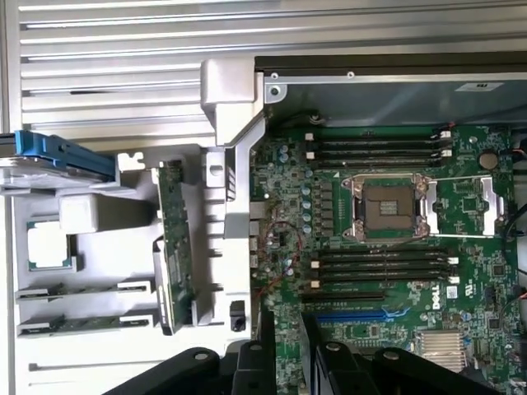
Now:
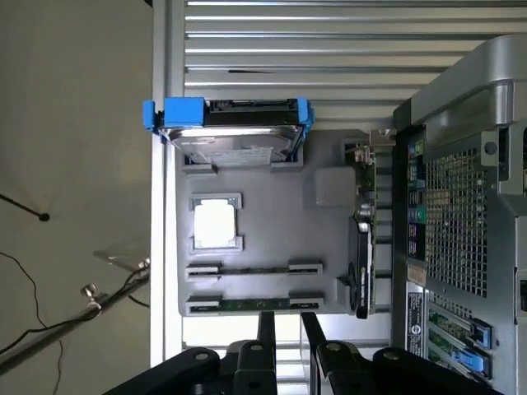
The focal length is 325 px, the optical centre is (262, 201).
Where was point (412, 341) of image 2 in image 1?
hidden
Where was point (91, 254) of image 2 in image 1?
hidden
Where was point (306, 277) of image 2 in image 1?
[144, 293]
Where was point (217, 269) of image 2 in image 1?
[49, 290]
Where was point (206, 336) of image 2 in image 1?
[48, 357]
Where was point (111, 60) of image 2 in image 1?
hidden
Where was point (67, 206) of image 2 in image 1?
hidden
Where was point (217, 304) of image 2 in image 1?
[49, 325]
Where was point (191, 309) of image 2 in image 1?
[22, 331]
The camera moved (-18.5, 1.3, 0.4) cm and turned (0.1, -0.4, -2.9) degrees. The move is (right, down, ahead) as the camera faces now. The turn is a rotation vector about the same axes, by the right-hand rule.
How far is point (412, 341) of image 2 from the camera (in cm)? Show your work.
In image 1: hidden, so can't triangulate
Estimated depth ≈ 35.2 cm
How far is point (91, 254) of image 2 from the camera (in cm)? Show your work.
In image 1: hidden, so can't triangulate
Estimated depth ≈ 121.6 cm
